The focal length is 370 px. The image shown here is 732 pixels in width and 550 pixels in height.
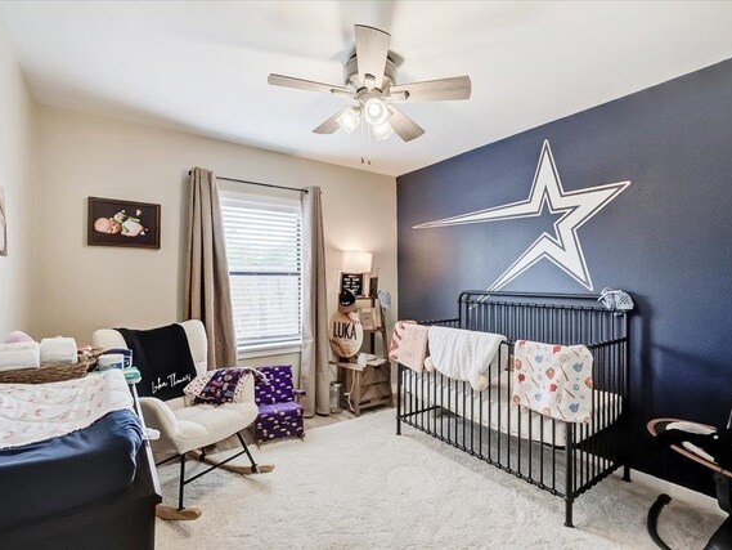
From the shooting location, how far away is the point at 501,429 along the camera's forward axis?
224cm

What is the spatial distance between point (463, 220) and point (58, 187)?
128 inches

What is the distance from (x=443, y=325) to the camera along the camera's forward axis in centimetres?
359

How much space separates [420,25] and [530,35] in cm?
57

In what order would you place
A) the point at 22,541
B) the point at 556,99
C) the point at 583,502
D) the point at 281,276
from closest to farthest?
1. the point at 22,541
2. the point at 583,502
3. the point at 556,99
4. the point at 281,276

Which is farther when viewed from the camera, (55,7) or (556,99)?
(556,99)

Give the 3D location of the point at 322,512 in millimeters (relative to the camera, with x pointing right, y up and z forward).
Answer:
(-239, -1301, 2021)

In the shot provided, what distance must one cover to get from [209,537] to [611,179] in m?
3.19

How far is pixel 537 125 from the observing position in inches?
113

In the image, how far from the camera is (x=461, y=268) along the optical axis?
3.56 m

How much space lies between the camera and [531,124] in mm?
2856

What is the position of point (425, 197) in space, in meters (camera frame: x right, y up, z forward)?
(0.64, 0.84, 3.97)

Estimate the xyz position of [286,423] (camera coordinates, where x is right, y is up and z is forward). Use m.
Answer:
(-0.63, -1.18, 2.93)

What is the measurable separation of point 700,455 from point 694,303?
89 centimetres

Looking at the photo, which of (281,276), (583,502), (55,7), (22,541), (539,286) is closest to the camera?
(22,541)

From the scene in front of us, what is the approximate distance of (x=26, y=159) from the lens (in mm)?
2305

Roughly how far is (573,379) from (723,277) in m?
1.06

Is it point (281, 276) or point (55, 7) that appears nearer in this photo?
point (55, 7)

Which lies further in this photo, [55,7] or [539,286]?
[539,286]

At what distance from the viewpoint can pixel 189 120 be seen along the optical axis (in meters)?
2.81

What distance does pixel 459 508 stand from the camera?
2052 millimetres

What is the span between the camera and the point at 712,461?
1583 mm

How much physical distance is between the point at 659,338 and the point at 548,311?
721 mm
